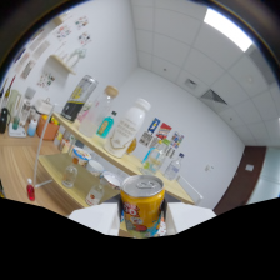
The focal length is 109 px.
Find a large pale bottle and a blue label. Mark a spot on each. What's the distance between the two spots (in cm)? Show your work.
Large pale bottle: at (129, 128), depth: about 23.8 cm
Blue label: at (106, 125), depth: about 35.3 cm
Gap across the image: about 9.1 cm
Depth gap = 35.3 - 23.8 = 11.5 cm
Total distance = sqrt(gap across the image^2 + depth gap^2) = sqrt(9.1^2 + 11.5^2) = 14.7 cm
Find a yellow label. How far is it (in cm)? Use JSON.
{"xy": [78, 95], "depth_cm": 24.6}
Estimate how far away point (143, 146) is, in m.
2.056
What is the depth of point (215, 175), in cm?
196.9
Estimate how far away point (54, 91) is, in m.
0.766
